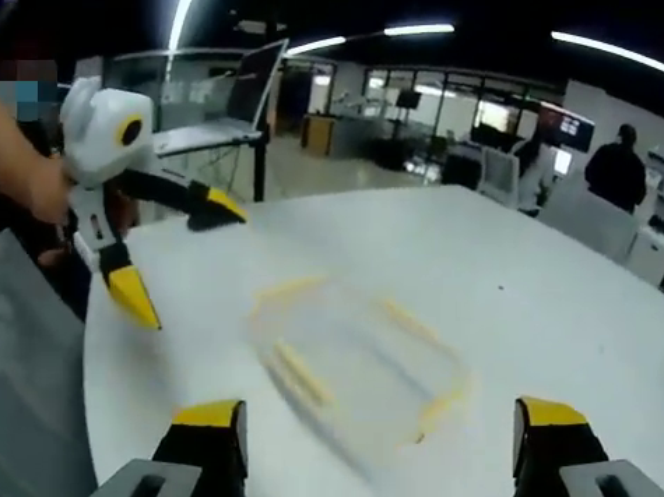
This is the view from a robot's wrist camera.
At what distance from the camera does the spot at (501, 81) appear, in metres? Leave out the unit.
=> 4.1
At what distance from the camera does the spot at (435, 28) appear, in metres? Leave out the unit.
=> 3.4
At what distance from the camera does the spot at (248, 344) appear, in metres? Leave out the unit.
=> 0.3
